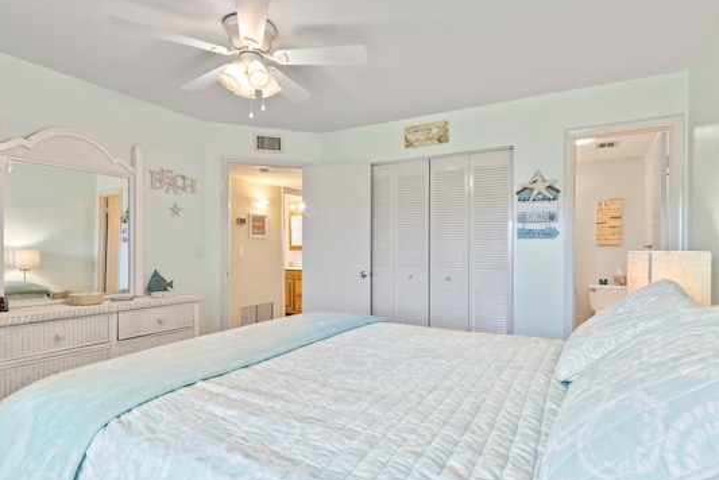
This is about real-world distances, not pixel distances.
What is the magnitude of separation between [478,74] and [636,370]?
2.44 metres

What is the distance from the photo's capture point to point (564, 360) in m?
1.28

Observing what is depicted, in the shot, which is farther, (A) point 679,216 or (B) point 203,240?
(B) point 203,240

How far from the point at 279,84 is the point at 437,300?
7.37 feet

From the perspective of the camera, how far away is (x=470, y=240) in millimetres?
3436

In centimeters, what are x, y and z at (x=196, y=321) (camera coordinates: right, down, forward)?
(-132, 67, 323)

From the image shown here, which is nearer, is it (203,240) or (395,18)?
(395,18)

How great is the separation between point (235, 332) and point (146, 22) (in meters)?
1.70

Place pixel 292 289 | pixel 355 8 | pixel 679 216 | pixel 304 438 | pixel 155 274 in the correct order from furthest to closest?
1. pixel 292 289
2. pixel 155 274
3. pixel 679 216
4. pixel 355 8
5. pixel 304 438

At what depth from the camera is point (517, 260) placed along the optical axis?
3170mm

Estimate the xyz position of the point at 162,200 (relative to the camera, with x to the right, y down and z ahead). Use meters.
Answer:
(-1.66, -0.33, 3.43)

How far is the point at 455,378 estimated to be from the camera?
1362 mm

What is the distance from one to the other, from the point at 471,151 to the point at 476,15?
149 centimetres

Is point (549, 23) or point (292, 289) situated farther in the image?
point (292, 289)

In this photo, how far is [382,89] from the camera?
301 cm

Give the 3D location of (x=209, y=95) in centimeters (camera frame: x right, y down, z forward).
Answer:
(-115, -111, 316)

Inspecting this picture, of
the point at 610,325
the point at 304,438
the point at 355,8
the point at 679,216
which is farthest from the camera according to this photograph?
the point at 679,216

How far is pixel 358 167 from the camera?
3885 millimetres

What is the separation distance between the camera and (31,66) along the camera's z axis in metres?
2.69

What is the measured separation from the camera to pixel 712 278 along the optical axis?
6.39 ft

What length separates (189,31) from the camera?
2249 mm

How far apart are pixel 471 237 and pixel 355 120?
1.55 metres

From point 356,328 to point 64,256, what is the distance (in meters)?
2.12
